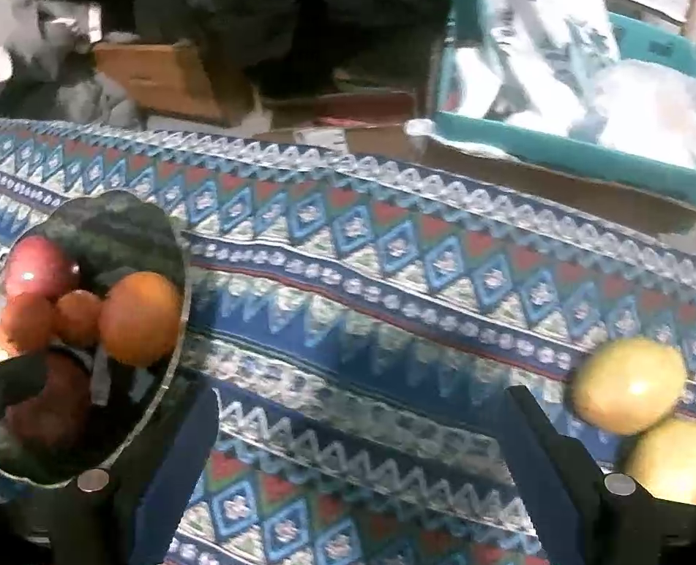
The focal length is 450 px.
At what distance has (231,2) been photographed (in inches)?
17.51

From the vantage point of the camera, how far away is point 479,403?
0.283 m

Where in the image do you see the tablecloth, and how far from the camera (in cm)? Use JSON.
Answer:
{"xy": [411, 301], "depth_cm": 31.0}

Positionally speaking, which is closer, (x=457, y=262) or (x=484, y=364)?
(x=484, y=364)

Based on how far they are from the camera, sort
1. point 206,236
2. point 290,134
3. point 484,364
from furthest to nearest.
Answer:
point 290,134 → point 206,236 → point 484,364

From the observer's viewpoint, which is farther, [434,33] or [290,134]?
[290,134]

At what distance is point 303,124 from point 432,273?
1.823 ft

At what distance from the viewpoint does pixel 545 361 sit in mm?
291

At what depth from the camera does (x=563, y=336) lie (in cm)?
29.5

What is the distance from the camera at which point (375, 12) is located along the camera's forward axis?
50.7 cm

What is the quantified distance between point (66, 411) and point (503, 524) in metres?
0.302

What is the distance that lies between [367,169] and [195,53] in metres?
0.580

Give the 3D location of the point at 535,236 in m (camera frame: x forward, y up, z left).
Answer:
(0.311, 0.034, -0.137)

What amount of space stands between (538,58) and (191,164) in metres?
0.378

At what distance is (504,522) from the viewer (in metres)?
0.249

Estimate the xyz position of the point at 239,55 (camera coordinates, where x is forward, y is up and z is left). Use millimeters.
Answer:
(517, 292, 140)

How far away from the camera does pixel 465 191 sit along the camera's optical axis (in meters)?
0.327

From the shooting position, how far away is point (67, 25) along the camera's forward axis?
67.5 cm
